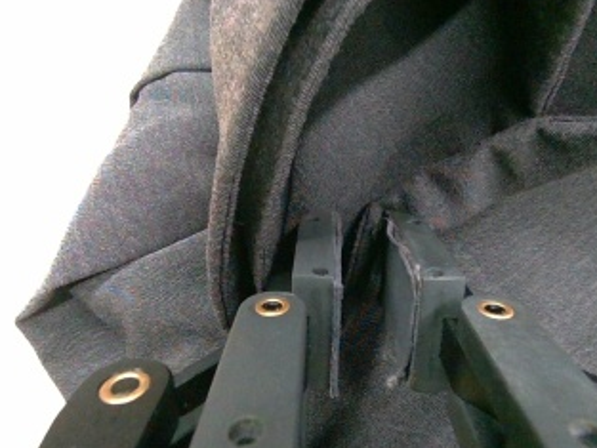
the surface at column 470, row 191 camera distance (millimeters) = 130
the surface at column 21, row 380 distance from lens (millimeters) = 109
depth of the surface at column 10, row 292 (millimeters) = 126
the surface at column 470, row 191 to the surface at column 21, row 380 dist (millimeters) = 137
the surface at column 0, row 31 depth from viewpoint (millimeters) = 180
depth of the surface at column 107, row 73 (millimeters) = 170
